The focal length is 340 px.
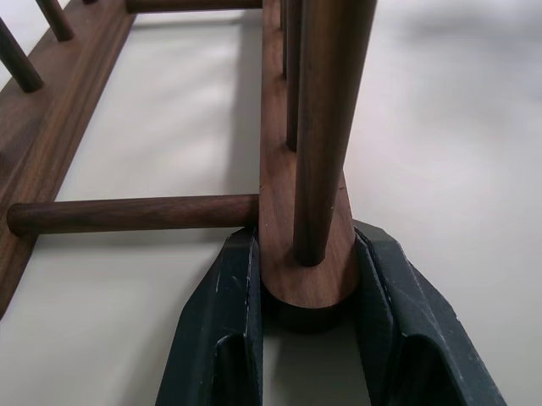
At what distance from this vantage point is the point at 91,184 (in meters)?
0.124

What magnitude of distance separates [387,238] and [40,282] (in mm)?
100

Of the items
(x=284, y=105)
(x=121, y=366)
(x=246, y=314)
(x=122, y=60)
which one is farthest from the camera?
(x=122, y=60)

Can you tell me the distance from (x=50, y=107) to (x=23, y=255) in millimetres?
58

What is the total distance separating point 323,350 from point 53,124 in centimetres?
12.0

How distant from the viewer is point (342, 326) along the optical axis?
86 mm

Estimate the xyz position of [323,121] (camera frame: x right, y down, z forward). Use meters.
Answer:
(0.008, -0.013, 0.053)

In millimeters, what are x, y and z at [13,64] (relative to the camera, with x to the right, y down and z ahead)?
(-96, -52, 122)

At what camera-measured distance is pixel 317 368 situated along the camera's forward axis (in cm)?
8.3

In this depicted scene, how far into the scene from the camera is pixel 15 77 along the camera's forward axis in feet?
0.413

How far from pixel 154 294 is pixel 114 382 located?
0.077 feet

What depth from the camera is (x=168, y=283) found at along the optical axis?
0.317 ft

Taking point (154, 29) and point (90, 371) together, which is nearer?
point (90, 371)

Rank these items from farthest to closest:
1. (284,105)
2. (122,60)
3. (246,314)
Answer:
(122,60)
(284,105)
(246,314)

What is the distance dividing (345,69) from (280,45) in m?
0.099

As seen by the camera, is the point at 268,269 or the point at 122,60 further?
the point at 122,60

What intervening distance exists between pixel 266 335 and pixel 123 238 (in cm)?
5.6

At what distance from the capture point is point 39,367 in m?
0.083

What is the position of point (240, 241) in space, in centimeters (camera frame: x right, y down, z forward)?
(-0.8, 0.9, 8.3)

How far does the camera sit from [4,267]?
92 mm

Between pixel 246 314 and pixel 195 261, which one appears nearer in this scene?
pixel 246 314

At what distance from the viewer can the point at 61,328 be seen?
0.295 ft

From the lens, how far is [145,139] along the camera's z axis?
0.137 metres
